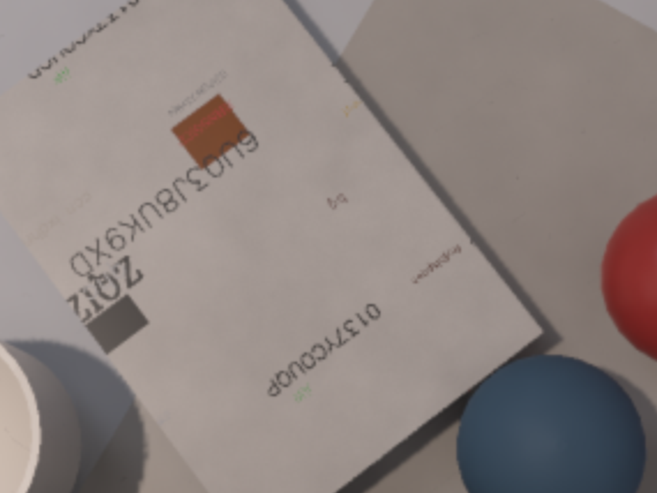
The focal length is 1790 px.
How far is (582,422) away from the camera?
0.674m

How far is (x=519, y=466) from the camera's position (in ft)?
2.213

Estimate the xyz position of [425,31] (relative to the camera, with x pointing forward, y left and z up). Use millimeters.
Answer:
(772, -42, 93)

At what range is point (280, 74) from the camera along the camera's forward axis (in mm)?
735

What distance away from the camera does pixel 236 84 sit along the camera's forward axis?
0.735 metres

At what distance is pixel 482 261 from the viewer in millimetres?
723

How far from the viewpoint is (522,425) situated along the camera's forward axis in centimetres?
67.6

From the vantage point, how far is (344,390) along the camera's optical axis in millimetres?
716

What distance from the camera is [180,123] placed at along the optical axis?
0.733 meters

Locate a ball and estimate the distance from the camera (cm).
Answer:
(552, 450), 67.1 cm
